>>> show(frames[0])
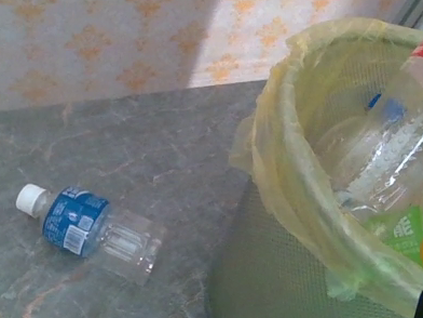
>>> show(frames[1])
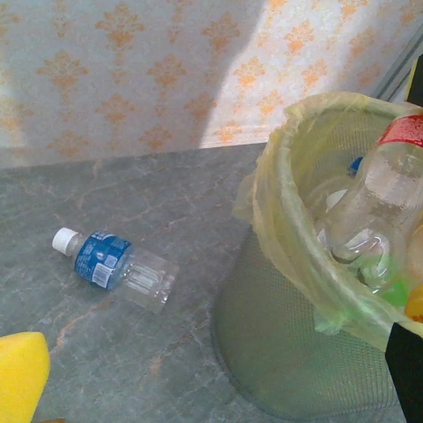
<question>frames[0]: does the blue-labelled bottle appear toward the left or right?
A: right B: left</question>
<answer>B</answer>
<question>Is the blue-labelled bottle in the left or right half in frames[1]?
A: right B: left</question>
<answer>B</answer>
